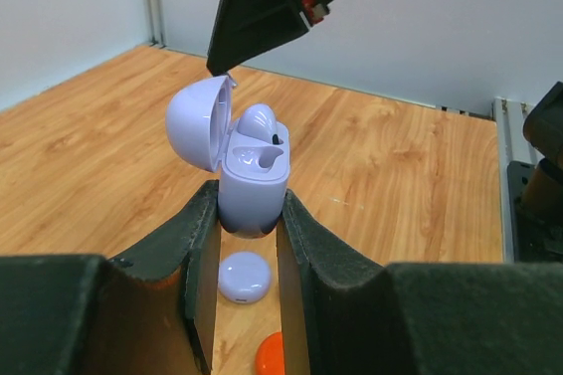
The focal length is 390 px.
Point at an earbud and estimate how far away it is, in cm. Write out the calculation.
Pixel: (257, 123)
Edge pixels: (241, 115), (276, 127)
Apparent size = sqrt((276 - 241)^2 + (127 - 115)^2) = 37 px
Real size ≈ 1.2 cm
Distance from the camera = focal length * real size / apparent size = 390 * 1.2 / 37 = 12.6 cm
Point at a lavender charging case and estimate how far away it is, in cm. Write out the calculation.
Pixel: (203, 135)
Edge pixels: (195, 84), (279, 215)
Apparent size = sqrt((279 - 195)^2 + (215 - 84)^2) = 156 px
Real size ≈ 4.6 cm
Distance from the camera = focal length * real size / apparent size = 390 * 4.6 / 156 = 11.5 cm
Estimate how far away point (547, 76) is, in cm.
63.5
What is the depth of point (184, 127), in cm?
10.8
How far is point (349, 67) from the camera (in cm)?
77.5
